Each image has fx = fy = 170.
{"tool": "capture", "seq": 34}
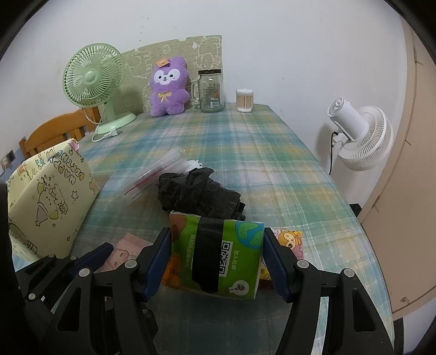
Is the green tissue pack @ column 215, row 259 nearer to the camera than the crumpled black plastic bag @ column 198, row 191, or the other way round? That's the green tissue pack.
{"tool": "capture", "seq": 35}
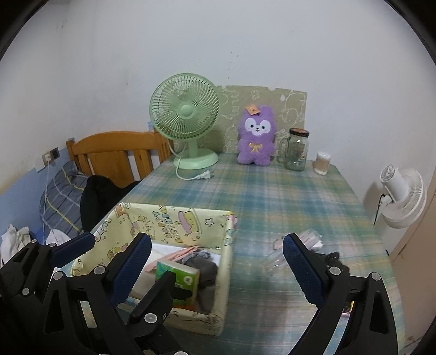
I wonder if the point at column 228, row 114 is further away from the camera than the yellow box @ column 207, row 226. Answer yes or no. Yes
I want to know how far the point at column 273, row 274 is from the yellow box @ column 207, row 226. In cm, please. Approximately 13.8cm.
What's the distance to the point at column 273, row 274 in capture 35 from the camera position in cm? 24.2cm from the camera.
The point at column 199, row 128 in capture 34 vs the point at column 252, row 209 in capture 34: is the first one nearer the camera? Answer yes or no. No
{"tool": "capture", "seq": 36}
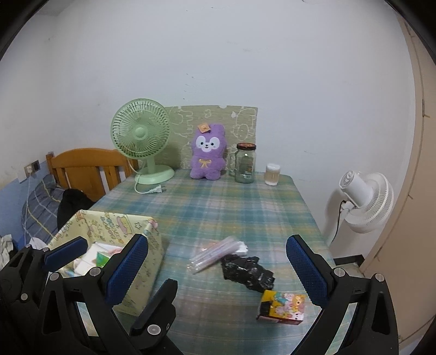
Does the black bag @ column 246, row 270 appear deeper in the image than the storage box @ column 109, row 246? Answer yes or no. No
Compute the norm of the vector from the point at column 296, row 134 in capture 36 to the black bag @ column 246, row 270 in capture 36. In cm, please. Close to 59.8cm.
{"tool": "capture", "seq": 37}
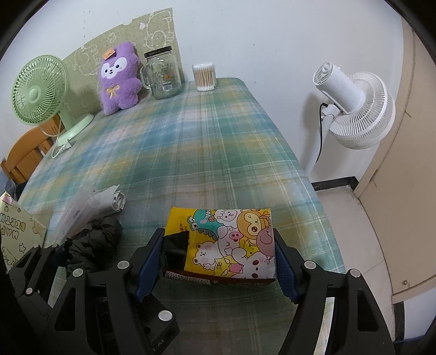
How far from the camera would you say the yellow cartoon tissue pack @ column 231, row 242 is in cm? I'd say 9.6cm.
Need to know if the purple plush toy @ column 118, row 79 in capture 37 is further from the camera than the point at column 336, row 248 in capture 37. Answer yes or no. Yes
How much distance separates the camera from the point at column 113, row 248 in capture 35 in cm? Roughly 22.4cm.
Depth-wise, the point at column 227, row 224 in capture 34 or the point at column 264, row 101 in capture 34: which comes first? It's the point at column 227, row 224 in capture 34.
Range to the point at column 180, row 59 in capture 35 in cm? Estimated at 52.7cm.
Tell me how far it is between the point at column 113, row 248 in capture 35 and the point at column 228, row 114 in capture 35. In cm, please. The distance is about 59.6cm.
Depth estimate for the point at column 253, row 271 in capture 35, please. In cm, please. It's roughly 25.1cm from the lens.
